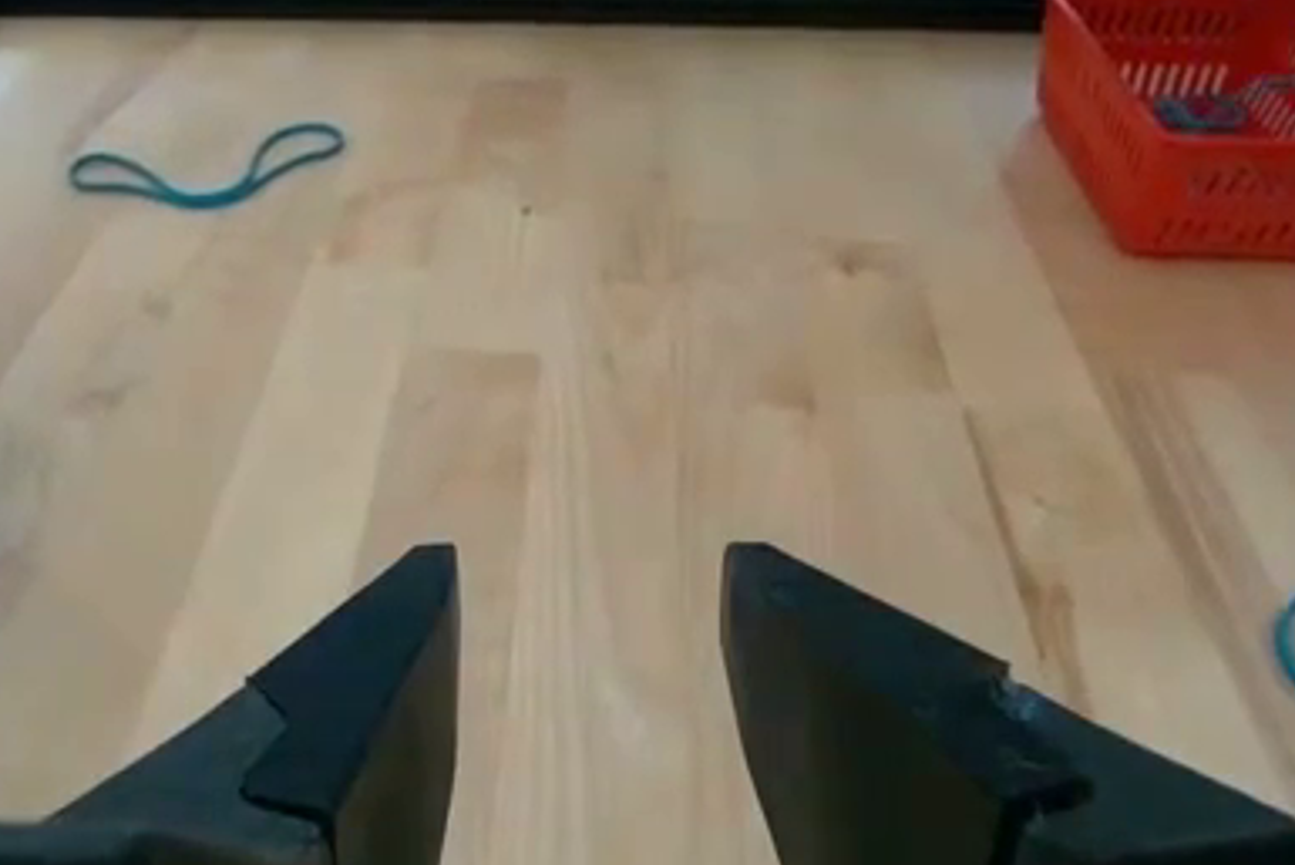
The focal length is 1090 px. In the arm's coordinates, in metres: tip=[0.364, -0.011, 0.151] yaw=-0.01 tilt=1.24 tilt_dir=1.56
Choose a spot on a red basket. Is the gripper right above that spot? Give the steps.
Red basket: at (1276, 190)
Where the gripper would land: below the image
Error right in the image: about 0.268 m
Error up in the image: about 0.276 m
Image right, in the arm's axes = (cos(yaw), sin(yaw)) = (cos(-0.01), sin(-0.01)) = (1.000, -0.010)
Image up, in the arm's axes = (-sin(yaw), cos(yaw)) = (0.010, 1.000)
Move = error right * image right + error up * image up = 0.268 * (1.000, -0.010) + 0.276 * (0.010, 1.000) = (0.271, 0.273) m
Target = tip + move = (0.364, -0.011) + (0.271, 0.273) = (0.635, 0.262) m
Length of the move = sqrt(0.271^2 + 0.273^2) = 0.385 m
Lined up (within 0.02 m)? 0.385 >= 0.02, so no
